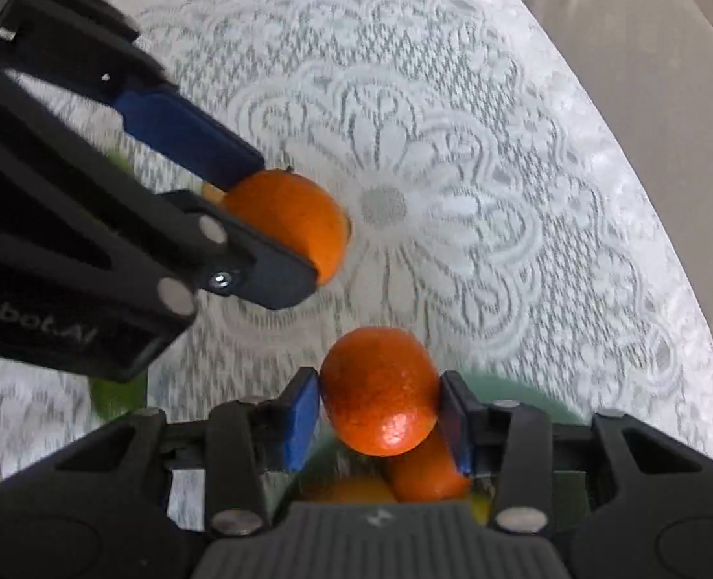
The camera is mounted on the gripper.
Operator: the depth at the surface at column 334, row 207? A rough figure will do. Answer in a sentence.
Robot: The depth of the surface at column 334, row 207 is 149 mm.
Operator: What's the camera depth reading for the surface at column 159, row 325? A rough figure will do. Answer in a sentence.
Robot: The z-distance from the camera to the surface at column 159, row 325 is 67 mm.
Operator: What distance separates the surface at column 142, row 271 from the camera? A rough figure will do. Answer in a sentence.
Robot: The scene depth at the surface at column 142, row 271 is 66 mm.
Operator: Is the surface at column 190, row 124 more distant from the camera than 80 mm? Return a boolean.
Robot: true
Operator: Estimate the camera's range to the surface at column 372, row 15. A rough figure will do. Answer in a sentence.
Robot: From the viewpoint of this photo, the surface at column 372, row 15 is 385 mm away.
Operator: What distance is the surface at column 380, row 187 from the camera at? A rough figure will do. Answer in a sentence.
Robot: The estimated depth of the surface at column 380, row 187 from the camera is 328 mm.
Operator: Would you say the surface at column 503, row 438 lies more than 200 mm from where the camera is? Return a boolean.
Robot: false
